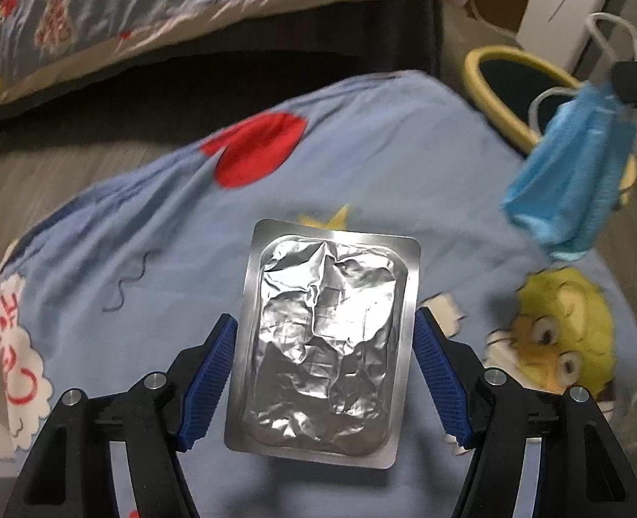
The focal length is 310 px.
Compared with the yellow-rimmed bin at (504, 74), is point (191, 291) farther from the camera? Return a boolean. false
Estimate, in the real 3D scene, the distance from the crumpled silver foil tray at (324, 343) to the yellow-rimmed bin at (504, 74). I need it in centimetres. Straight line: 45 cm.
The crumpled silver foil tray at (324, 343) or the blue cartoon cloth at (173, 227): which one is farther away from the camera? The blue cartoon cloth is deeper.
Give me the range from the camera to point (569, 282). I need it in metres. That's 0.19 m.
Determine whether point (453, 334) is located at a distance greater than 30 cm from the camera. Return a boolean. false
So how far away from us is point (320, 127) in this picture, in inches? Estimated at 10 in.
